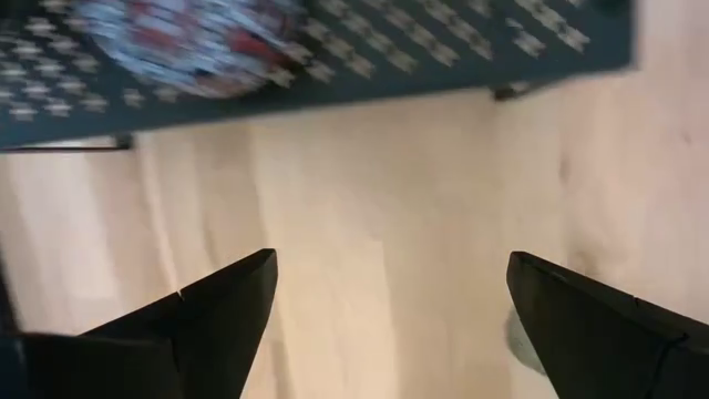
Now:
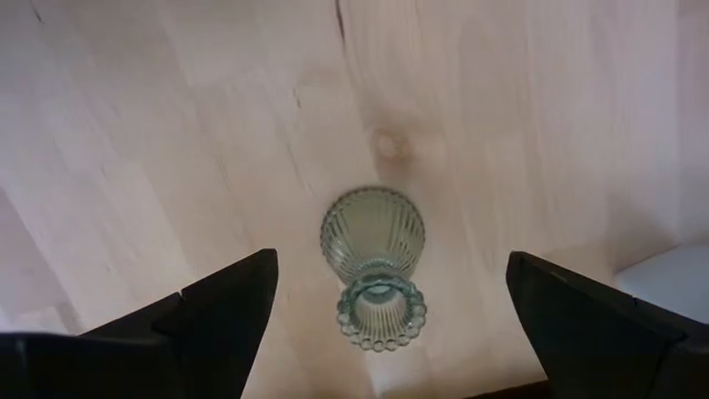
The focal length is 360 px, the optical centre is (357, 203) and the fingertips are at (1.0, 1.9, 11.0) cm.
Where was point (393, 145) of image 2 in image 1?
[583, 263]
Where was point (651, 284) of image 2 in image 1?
out of view
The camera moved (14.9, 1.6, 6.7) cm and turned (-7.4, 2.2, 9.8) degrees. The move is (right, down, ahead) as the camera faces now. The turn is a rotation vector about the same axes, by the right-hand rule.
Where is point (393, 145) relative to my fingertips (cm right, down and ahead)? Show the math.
In image 1: (583, 263)
Lens distortion: small
Corrected for the turn = (583, 263) rotated by (7.4, -2.2, -9.8) degrees = (566, 178)
Shift in x = 566 - 393 = 173 px
Pixels from centre = 566 - 357 = 209 px
Depth = (focal length × move right - pixels from centre × move ahead) / shift = (360 × 14.9 - 209 × 6.7) / 173 = (5364 - 1400.3) / 173 = 3963.7 / 173 = 22.9 cm
Right of the camera = (x - centre x) × depth / focal length = (393 - 357) × 22.9 / 360 = 2.3 cm
Down from the camera = (y - centre y) × depth / focal length = (145 - 203) × 22.9 / 360 = -3.7 cm
Offset = (right, down, depth) - fingertips = (2.3, -3.7, 22.9) - (1.0, 1.9, 11.0) = (1.3, -5.6, 11.9) cm
Would closing now pinch that exact spot? no
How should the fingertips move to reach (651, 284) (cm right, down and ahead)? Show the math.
In image 1: out of view, so can't triangulate
Depth by eye ≈ 23.1 cm
Right of the camera ≈ 19.2 cm
Down from the camera ≈ 5.3 cm
Offset = (right, down, depth) - fingertips = (19.2, 5.3, 23.1) - (1.0, 1.9, 11.0) = (18.2, 3.4, 12.1) cm
Would closing now pinch that exact spot? no
